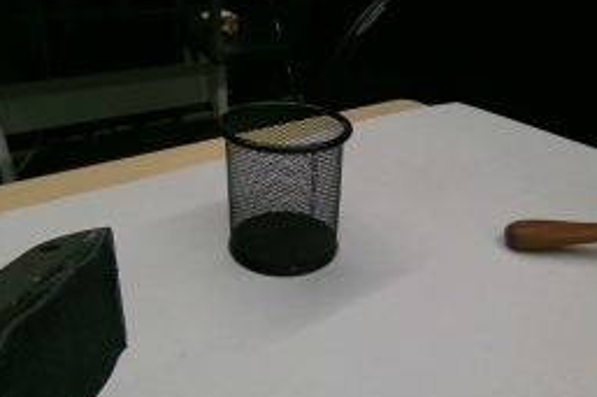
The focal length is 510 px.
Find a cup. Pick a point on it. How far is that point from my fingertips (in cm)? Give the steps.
Where the fingertips would meet: pixel (379, 255), depth ≈ 11.2 cm
Cup: pixel (286, 186), depth ≈ 32.0 cm
Ahead = object depth - fingertip depth = 32.0 - 11.2 = 20.8 cm
Right of the fingertips ≈ -4.0 cm
Down from the fingertips ≈ -4.0 cm
Straight-line distance = √(ahead² + right² + down²) = √(20.8² + (-4.0)² + (-4.0)²) = 21.6 cm
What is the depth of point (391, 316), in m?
0.329
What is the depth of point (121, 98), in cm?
167.5
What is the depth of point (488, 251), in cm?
40.1
